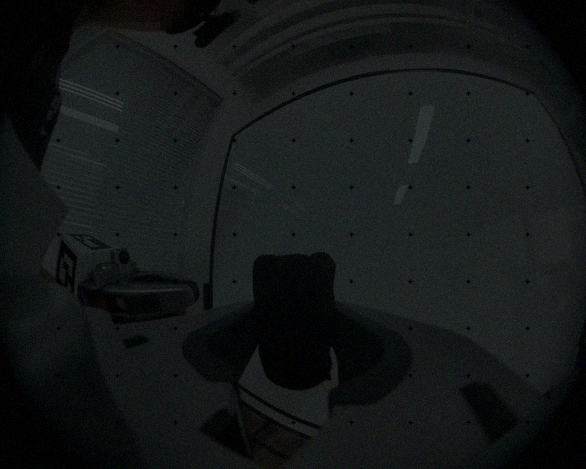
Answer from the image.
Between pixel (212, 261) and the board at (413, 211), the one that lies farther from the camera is pixel (212, 261).
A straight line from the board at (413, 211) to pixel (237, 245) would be 0.383 metres long.
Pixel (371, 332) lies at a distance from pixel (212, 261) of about 0.463 metres.
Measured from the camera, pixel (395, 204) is 0.188 metres away.
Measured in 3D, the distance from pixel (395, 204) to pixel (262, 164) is 0.327 metres.
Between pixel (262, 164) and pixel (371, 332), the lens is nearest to pixel (371, 332).
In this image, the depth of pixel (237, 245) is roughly 0.350 metres.
